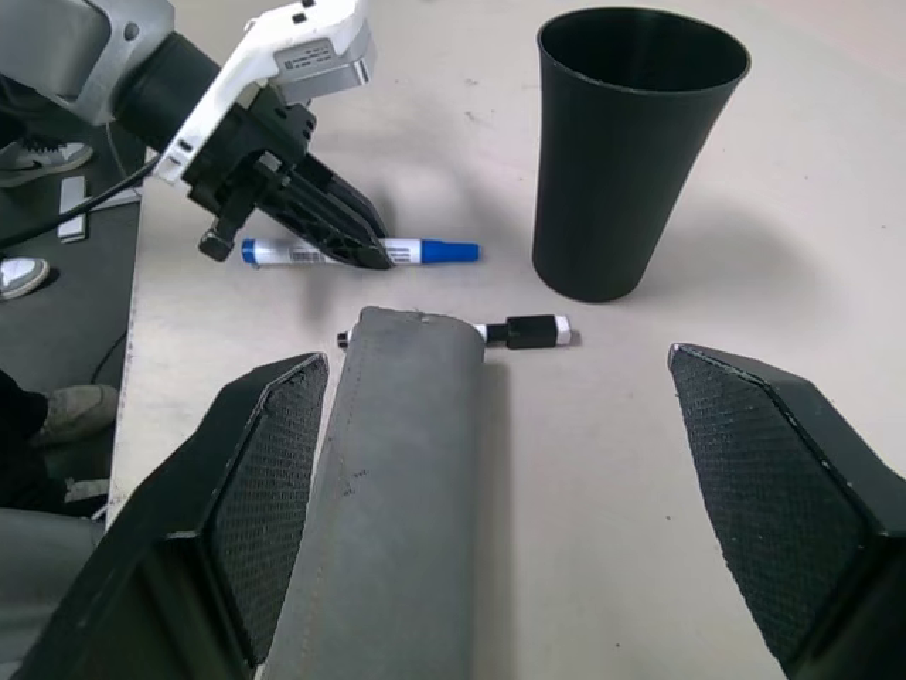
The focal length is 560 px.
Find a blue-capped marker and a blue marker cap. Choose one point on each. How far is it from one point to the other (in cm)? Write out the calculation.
Blue-capped marker: pixel (259, 251), depth: about 26.9 cm
Blue marker cap: pixel (435, 251), depth: about 27.2 cm
Offset across the image: about 8.5 cm
Depth offset = 27.2 - 26.9 = 0.3 cm
Distance = sqrt(offset across the image^2 + depth offset^2) = sqrt(8.5^2 + 0.3^2) = 8.5 cm
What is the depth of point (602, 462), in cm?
20.5
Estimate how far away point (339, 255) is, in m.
0.268
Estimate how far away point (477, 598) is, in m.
0.175
